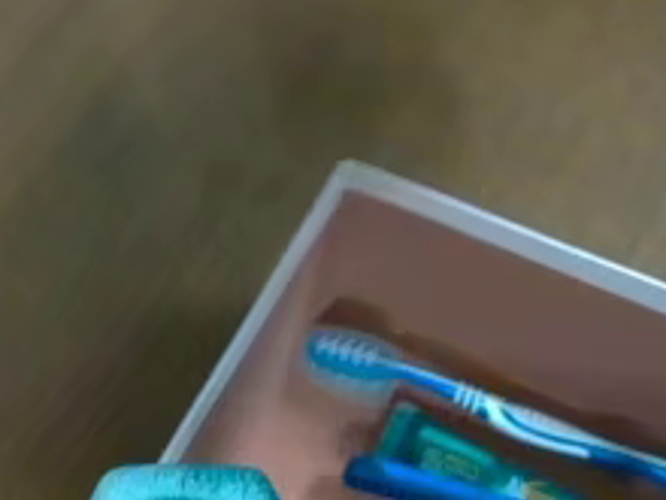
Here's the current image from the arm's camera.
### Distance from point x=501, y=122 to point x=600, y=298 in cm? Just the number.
15

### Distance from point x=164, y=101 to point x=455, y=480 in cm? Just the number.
22

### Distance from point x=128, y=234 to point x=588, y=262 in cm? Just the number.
20

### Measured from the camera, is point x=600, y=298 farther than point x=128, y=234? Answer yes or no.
No

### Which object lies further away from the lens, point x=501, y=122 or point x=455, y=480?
point x=501, y=122

